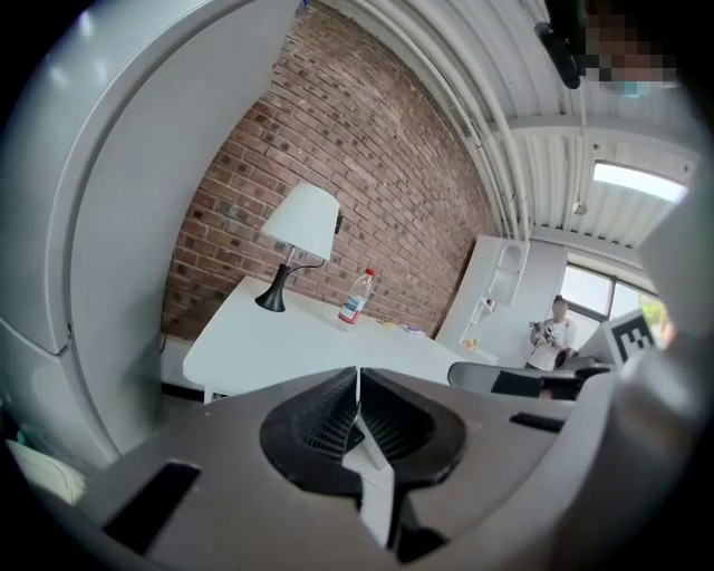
Judging from the image, how far is point 407,203 from point 271,230 (meters)?

Roughly 0.946 m.

Between point 396,360 and point 407,203, which is further from where the shot was taken?

My answer is point 407,203.

Estimate the distance from the camera to point 271,230. Answer in meters.

Somewhere near 0.379 m.

How far does the camera sit from point 388,336 (meters)?

The depth is 0.763 m.

Distance from point 388,336 to point 452,138 (meters)?

Close to 1.706 m.

